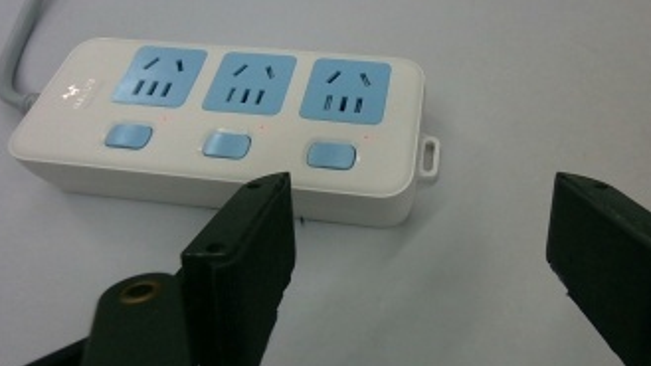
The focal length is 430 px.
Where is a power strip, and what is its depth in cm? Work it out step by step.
Location: (161, 121)
Endpoints: (26, 115), (438, 145)
Span in the image = √((438 - 26)² + (145 - 115)²) = 413 px
Actual span ≈ 17.8 cm
Depth = focal length × actual span / span in the image = 430 × 17.8 / 413 = 18.5 cm
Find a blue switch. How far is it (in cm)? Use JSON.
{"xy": [331, 155], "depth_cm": 16.5}
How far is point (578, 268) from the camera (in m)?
0.088
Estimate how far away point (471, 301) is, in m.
0.165
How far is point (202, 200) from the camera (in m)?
0.181
